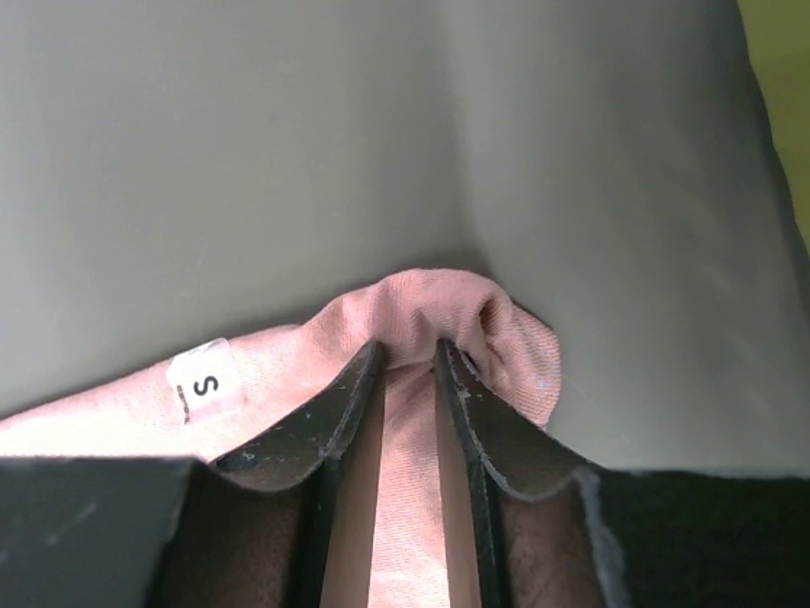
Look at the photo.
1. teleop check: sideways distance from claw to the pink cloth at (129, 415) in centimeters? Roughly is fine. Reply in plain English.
Best guess: 8 cm left.
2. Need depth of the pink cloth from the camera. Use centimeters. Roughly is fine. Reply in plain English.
Around 16 cm.
